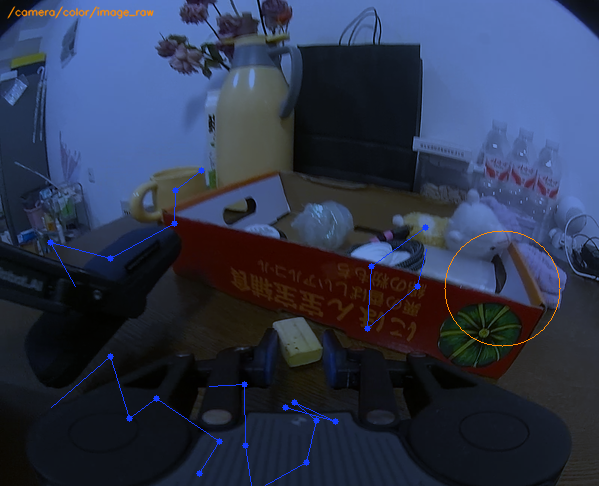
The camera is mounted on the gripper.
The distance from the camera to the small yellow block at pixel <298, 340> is 14.9 cm.
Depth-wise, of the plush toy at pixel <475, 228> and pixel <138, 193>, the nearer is the plush toy at pixel <475, 228>.
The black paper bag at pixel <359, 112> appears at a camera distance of 44.4 cm.
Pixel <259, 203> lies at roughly 37.9 cm from the camera.
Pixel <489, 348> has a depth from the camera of 15.5 cm.
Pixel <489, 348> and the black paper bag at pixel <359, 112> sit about 44.9 cm from each other.
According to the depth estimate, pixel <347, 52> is 40.0 cm from the camera.
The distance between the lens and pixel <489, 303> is 14.3 cm.
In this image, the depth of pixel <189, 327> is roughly 21.1 cm.
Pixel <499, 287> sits 21.4 cm from the camera.
